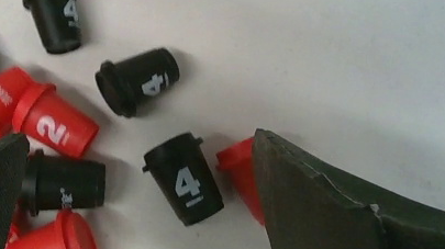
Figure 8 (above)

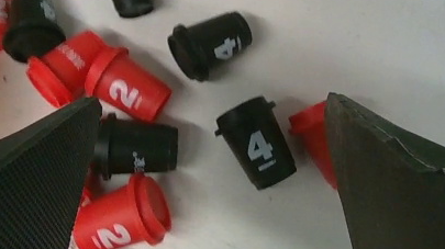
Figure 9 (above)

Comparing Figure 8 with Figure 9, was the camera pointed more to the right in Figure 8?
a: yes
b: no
a
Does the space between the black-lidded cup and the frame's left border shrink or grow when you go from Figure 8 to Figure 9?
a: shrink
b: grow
b
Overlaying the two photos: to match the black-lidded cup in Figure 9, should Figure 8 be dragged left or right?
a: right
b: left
a
